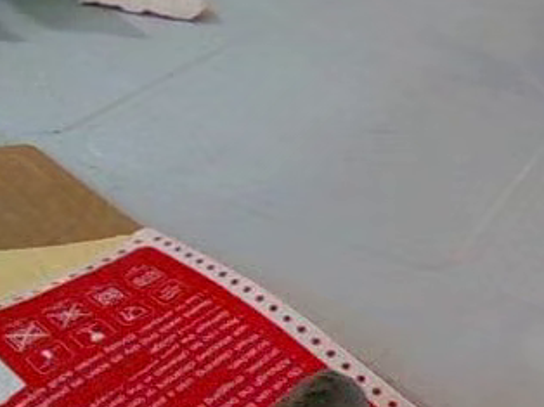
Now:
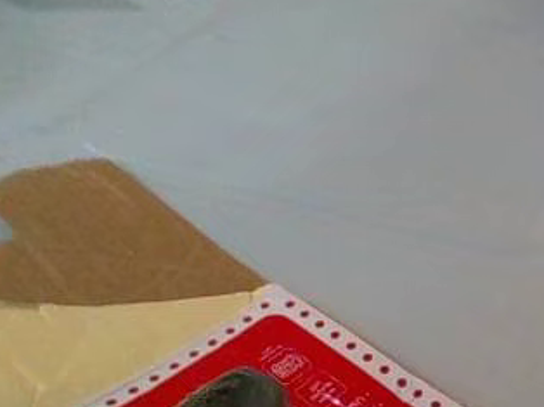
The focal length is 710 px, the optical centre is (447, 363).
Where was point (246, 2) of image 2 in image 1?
[240, 40]
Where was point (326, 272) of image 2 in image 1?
[273, 265]
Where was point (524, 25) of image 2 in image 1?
[479, 82]
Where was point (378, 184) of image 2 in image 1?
[328, 200]
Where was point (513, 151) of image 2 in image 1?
[449, 185]
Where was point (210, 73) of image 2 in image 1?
[200, 96]
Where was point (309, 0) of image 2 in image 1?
[294, 44]
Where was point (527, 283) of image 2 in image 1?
[439, 290]
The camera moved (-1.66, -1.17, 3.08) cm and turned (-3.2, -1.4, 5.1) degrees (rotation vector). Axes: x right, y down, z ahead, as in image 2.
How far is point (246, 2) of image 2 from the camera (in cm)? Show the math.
In image 1: (240, 40)
Lens distortion: small
Corrected for the turn = (240, 40) rotated by (3.2, 1.4, -5.1) degrees = (223, 13)
Disparity in x = 223 - 246 = -23 px
Pixels from centre = 223 - 447 = -224 px
Depth = (focal length × move right - pixels from centre × move ahead) / disparity = (710 × (-1.66) - (-224) × 3.08) / (-23) = (-1178.6 - (-689.92)) / (-23) = -488.68 / (-23) = 21.2 cm
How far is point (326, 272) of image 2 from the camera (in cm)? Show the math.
In image 1: (273, 265)
Lens distortion: small
Corrected for the turn = (273, 265) rotated by (3.2, 1.4, -5.1) degrees = (280, 240)
Disparity in x = 280 - 326 = -46 px
Pixels from centre = 280 - 447 = -167 px
Depth = (focal length × move right - pixels from centre × move ahead) / disparity = (710 × (-1.66) - (-167) × 3.08) / (-46) = (-1178.6 - (-514.36)) / (-46) = -664.24 / (-46) = 14.4 cm
